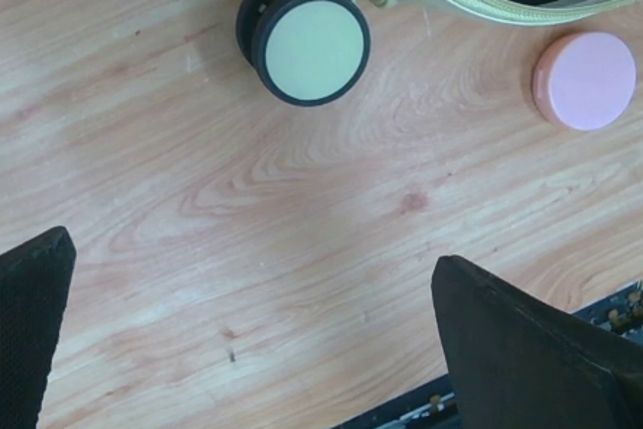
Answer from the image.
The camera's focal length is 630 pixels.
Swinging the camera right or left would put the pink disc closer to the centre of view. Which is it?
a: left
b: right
b: right
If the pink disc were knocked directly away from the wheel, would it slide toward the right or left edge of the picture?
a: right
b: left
a: right
